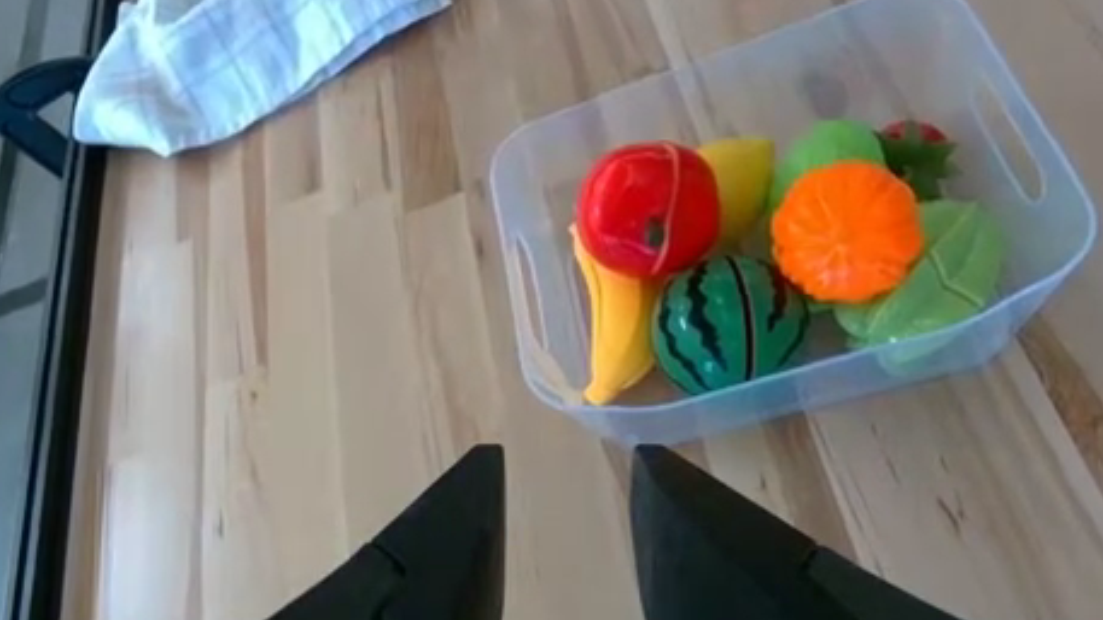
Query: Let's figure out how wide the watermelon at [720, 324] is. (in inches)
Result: 2.4 in
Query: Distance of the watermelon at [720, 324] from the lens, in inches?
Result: 12.0 in
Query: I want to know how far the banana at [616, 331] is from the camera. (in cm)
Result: 33.9 cm
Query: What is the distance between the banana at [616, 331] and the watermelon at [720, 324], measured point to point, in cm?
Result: 4.9 cm
